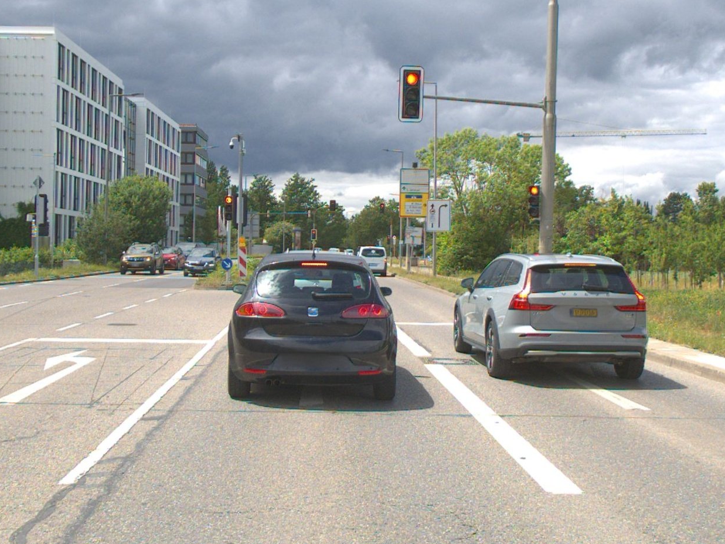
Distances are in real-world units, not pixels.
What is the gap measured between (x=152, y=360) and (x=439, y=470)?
22.8 ft

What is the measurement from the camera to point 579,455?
7.21 m

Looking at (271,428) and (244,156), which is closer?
(271,428)

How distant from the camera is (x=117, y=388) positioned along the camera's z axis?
10.3m

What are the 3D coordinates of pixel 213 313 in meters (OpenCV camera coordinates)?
(-3.48, 0.93, 22.05)

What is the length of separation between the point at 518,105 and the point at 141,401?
724 inches

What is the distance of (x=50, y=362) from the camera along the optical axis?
482 inches

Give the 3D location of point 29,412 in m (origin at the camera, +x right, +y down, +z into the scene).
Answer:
(-3.05, 1.23, 8.60)

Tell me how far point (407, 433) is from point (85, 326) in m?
11.4

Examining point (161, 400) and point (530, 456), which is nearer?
point (530, 456)

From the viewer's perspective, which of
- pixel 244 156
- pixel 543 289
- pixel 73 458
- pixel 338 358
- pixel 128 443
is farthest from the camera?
pixel 244 156

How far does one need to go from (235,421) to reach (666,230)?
57.5 metres

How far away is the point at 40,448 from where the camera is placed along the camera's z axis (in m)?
7.13

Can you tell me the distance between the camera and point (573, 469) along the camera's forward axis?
6.95 metres

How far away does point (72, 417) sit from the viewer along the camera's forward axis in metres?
8.48

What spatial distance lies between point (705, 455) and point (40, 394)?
6.41 meters

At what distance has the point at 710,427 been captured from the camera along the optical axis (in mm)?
8499

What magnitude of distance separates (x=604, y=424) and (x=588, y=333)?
212cm

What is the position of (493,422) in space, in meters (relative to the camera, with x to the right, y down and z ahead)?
(1.18, 1.29, 8.57)

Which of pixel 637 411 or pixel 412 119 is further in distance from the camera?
pixel 412 119

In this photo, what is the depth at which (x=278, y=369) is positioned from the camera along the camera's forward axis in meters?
9.12

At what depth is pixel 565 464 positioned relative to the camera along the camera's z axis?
6.98 m

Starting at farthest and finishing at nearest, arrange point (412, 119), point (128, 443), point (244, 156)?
point (244, 156) → point (412, 119) → point (128, 443)
